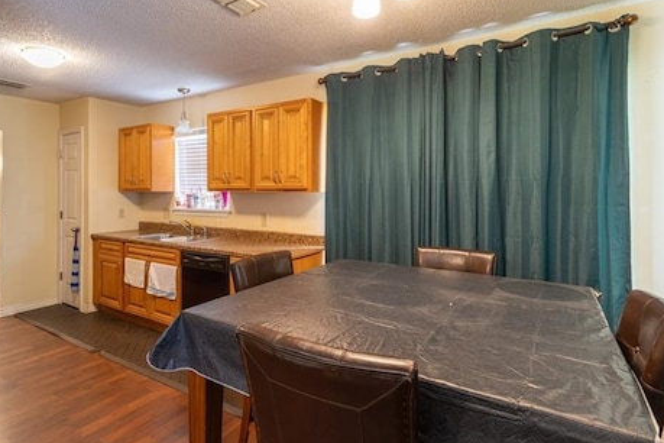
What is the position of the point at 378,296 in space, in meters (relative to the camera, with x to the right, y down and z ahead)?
(0.20, 0.33, 1.75)

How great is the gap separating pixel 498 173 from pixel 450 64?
852mm

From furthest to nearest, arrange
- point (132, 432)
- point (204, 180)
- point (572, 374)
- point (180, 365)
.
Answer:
point (204, 180) > point (132, 432) > point (180, 365) > point (572, 374)

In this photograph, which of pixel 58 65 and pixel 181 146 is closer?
pixel 58 65

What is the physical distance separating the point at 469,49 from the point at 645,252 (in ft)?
5.29

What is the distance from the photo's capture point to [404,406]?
89 cm

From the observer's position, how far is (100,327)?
3.71 meters

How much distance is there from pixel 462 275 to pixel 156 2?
230 cm

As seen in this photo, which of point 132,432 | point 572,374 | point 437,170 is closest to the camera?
point 572,374

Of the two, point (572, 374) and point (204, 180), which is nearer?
point (572, 374)

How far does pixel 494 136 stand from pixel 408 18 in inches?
37.5

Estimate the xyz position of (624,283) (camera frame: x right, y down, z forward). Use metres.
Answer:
(1.62, 0.33, 2.31)

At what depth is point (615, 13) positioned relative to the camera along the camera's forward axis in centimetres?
230

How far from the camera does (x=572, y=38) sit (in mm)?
2331

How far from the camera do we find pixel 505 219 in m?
2.57

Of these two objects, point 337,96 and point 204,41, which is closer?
point 204,41

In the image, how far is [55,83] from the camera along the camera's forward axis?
11.1 feet

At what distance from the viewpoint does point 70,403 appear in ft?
7.87

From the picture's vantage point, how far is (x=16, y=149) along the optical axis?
3931mm

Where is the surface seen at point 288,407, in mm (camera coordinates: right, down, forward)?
(-120, 478, 1015)

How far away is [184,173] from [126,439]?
2916 mm

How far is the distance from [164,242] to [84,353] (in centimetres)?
113

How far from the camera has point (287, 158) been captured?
10.6 feet
